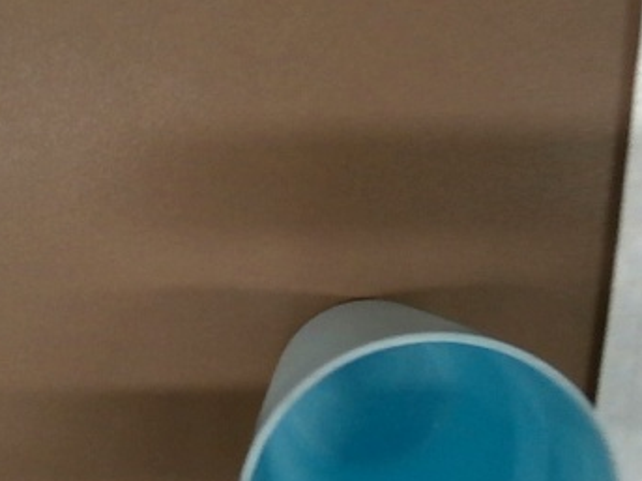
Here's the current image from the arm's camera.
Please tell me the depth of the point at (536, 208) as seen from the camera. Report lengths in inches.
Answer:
8.8 inches.
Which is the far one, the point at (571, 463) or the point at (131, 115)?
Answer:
The point at (131, 115).
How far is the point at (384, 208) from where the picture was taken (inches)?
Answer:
8.6 inches.
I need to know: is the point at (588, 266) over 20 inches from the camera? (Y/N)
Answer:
N.
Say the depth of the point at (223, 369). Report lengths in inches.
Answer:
8.7 inches.
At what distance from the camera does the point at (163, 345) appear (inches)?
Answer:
8.6 inches.
